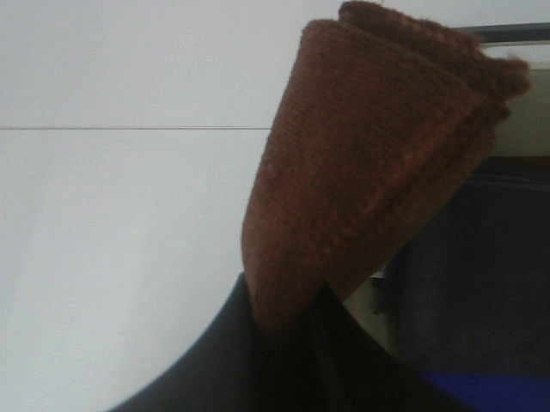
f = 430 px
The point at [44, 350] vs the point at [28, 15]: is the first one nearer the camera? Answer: yes
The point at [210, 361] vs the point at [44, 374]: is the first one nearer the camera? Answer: yes
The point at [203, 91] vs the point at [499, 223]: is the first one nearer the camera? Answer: no
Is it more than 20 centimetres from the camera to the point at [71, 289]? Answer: yes
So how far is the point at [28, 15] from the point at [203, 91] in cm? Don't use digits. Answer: thirty-two centimetres
